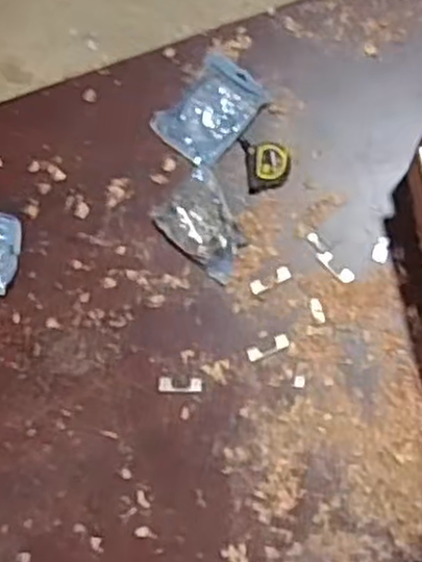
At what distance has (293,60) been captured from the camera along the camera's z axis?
1.27 m

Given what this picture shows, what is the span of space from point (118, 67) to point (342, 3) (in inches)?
16.04

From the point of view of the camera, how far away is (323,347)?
1.20 m

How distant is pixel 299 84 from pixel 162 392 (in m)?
0.54

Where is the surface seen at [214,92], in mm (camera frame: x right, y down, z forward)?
(5, -318, 1269)

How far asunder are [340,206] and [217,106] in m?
0.26

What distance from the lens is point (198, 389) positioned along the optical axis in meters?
1.22

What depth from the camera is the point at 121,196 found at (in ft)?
4.20

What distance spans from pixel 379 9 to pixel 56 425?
0.85 metres

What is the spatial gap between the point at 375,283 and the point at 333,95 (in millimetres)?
321

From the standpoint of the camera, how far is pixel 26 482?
1242 mm

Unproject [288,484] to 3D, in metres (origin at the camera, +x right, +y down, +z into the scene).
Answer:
(0.117, 0.295, 1.184)

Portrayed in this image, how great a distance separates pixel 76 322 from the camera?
1.26 meters

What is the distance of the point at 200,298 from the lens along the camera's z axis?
1.23 m

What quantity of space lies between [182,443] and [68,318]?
0.26m

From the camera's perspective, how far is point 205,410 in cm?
121.4

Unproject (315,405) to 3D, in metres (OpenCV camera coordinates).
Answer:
(0.160, 0.184, 1.192)

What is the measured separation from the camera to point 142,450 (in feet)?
4.01
